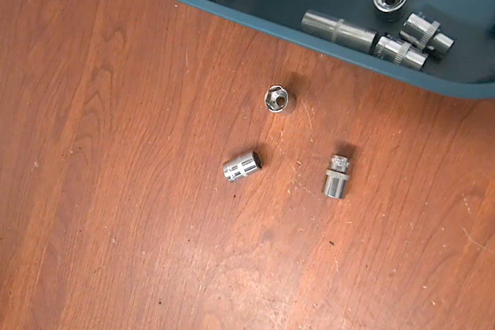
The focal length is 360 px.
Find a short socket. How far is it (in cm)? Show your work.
Position in the image: (237, 168)
Edge pixels: (224, 175), (259, 158)
Apparent size = √((259 − 224)² + (175 − 158)²) = 39 px
Physical size ≈ 2.8 cm
Depth = focal length × physical size ÷ apparent size = 360 × 2.8 ÷ 39 = 25.8 cm
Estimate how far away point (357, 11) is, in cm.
23.4
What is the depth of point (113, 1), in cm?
31.1
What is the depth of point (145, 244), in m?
0.296
